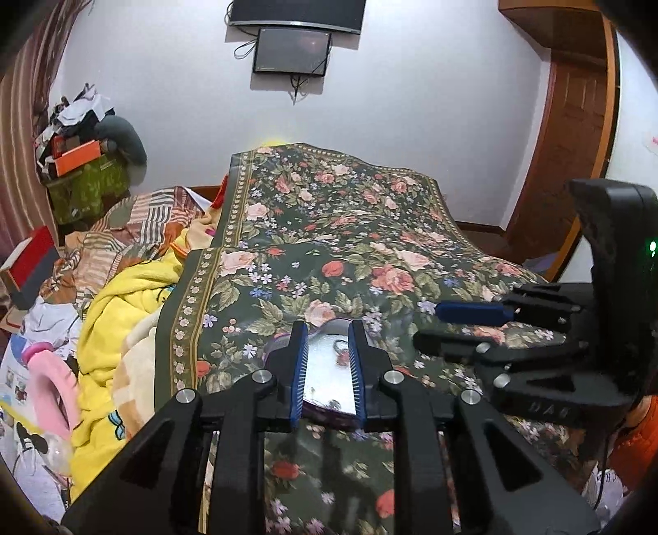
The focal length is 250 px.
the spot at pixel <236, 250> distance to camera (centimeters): 35
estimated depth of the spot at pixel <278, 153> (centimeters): 70
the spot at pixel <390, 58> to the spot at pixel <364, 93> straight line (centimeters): 30
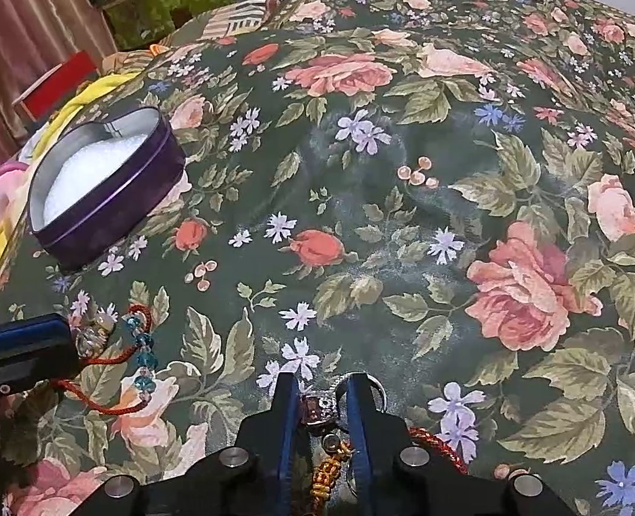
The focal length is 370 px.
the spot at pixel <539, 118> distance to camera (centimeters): 16
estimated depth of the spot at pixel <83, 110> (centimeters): 31
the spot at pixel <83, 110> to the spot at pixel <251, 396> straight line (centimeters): 35
